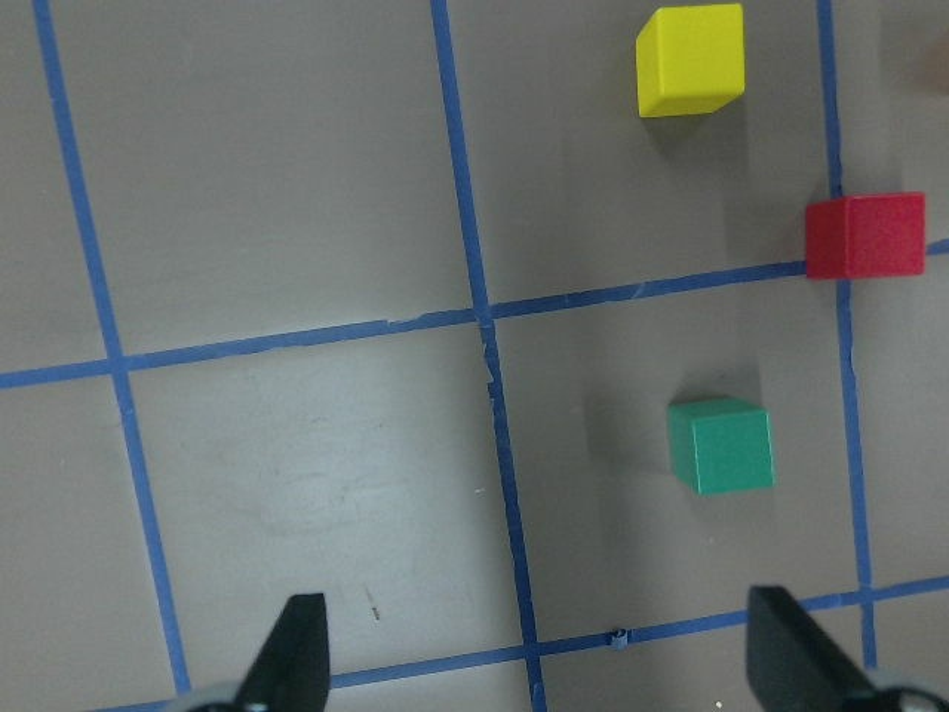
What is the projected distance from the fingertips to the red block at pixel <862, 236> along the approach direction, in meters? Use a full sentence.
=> Ignoring sideways offset, the red block at pixel <862, 236> is ahead of the fingertips along the gripper's axis by 0.260 m.
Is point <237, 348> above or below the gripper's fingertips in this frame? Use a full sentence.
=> In the frame, point <237, 348> is above the gripper's fingertips.
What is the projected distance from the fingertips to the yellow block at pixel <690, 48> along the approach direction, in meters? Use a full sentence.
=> Ignoring sideways offset, the yellow block at pixel <690, 48> is ahead of the fingertips along the gripper's axis by 0.252 m.
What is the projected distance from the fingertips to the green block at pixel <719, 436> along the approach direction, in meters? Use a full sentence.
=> Ignoring sideways offset, the green block at pixel <719, 436> is ahead of the fingertips along the gripper's axis by 0.255 m.
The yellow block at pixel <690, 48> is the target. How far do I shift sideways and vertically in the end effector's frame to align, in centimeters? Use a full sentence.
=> To line the gripper up with the yellow block at pixel <690, 48> in its own frame, it should move 10.5 cm right and 20.5 cm up.
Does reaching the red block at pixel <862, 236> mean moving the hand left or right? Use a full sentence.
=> Compared with the jaws, the red block at pixel <862, 236> is off to the right.
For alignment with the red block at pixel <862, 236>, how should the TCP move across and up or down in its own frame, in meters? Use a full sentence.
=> To line the gripper up with the red block at pixel <862, 236> in its own frame, it should move 0.212 m right and 0.101 m up.
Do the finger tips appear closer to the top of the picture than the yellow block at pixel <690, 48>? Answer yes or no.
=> No.
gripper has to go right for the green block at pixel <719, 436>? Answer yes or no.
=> yes
